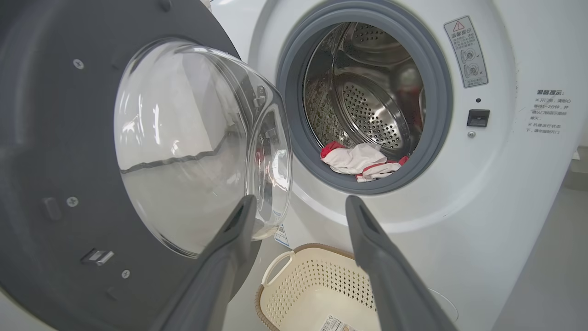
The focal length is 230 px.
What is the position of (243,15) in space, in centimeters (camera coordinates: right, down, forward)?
(-8.6, -26.8, 40.1)

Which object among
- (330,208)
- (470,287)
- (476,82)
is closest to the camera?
(476,82)

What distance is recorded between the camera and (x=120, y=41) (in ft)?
0.61

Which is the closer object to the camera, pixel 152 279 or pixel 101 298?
pixel 101 298

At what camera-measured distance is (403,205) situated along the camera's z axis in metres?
0.37

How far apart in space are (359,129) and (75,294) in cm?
70.6

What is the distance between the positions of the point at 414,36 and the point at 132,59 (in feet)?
0.99

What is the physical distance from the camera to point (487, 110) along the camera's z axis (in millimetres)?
243

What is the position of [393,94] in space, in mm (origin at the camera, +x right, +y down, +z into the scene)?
(288, -198, 629)

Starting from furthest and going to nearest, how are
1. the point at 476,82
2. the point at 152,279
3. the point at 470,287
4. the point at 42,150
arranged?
the point at 470,287 → the point at 476,82 → the point at 152,279 → the point at 42,150

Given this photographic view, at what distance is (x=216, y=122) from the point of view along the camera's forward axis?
0.874 ft

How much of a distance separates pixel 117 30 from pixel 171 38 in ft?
0.19

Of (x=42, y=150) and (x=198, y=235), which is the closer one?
(x=42, y=150)

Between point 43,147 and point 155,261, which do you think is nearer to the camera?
point 43,147

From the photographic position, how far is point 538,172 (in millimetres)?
223

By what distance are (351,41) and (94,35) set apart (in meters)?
0.58

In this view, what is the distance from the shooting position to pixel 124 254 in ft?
0.60

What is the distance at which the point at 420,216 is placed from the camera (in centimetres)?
35.4

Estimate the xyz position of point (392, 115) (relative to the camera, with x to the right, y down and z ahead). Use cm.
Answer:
(29.8, -14.2, 65.4)

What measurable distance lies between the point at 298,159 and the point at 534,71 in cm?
37.6

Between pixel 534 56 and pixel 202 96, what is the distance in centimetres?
32.7

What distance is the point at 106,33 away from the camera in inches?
6.95

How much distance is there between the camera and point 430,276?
1.232ft
